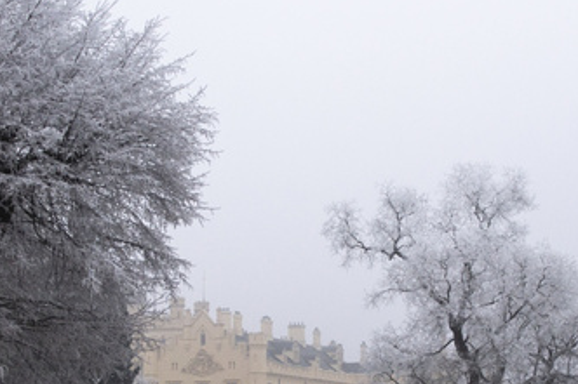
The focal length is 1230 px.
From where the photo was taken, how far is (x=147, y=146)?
14003 mm

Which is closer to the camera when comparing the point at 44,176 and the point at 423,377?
the point at 44,176

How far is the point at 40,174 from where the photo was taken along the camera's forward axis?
13.4 metres

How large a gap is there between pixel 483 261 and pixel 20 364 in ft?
76.1

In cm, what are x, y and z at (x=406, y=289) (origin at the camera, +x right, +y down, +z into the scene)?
(347, 287, 3608)

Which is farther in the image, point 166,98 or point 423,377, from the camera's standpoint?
point 423,377

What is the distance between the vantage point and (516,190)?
38647 mm

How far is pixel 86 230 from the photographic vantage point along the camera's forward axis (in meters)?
13.6

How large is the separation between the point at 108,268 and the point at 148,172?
49.0 inches

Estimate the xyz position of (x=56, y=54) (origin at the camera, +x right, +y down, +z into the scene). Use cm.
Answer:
(-257, -151, 1394)

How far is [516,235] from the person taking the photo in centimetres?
3782

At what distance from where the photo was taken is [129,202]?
46.5 ft

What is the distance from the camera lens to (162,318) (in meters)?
15.2

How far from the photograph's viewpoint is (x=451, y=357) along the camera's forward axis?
35.2 m

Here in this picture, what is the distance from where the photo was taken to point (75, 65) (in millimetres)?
13895

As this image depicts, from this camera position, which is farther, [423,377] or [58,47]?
[423,377]

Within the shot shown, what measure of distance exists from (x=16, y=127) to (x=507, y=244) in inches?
959

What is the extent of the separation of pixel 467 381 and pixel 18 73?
938 inches

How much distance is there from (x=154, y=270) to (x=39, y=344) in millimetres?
1575

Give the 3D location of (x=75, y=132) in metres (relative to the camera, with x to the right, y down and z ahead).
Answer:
(-2.32, -0.64, 13.65)

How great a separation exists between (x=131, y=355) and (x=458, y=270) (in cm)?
2113
